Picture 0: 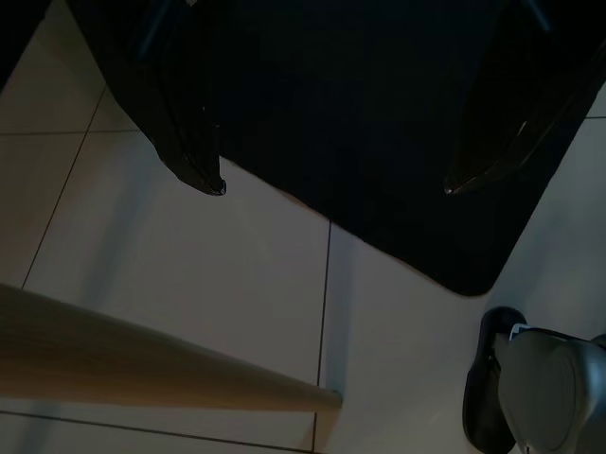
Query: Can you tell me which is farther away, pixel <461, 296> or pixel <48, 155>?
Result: Pixel <48, 155>
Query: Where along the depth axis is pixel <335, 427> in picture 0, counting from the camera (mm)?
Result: Roughly 571 millimeters
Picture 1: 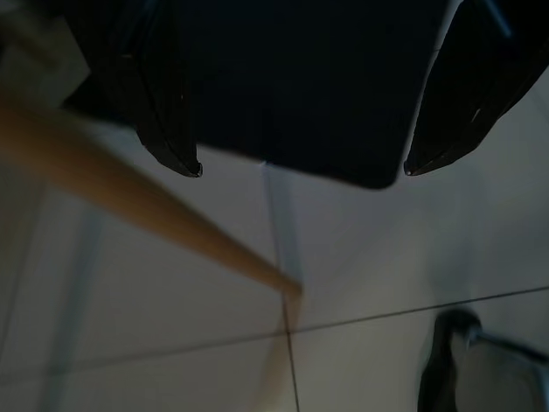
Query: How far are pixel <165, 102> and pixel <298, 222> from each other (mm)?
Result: Roughly 554 millimeters
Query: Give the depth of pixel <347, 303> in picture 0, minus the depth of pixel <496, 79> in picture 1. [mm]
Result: 545 millimeters
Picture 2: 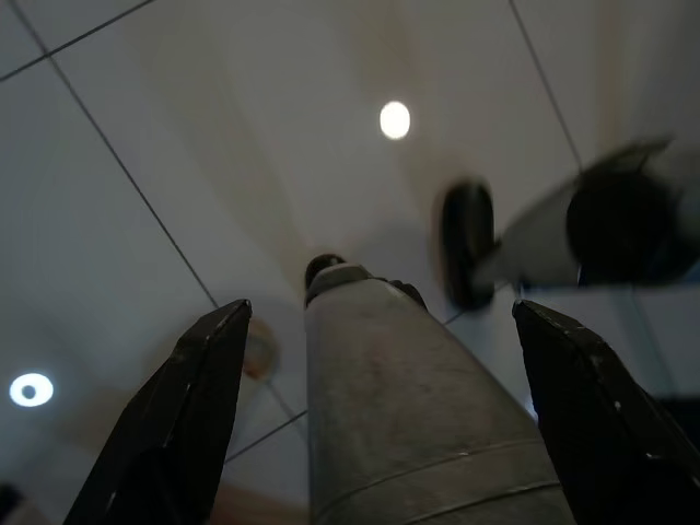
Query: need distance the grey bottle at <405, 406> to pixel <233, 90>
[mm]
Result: Roughly 545 millimeters
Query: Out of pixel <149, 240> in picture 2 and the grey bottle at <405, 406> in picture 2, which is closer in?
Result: The grey bottle at <405, 406> in picture 2
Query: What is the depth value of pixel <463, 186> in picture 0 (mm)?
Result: Roughly 110 millimeters
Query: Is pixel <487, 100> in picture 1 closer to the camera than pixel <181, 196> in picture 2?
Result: Yep
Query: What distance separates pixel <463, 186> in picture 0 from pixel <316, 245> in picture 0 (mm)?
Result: Roughly 534 millimeters
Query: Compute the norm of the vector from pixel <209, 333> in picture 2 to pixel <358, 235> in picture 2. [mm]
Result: Roughly 540 millimeters
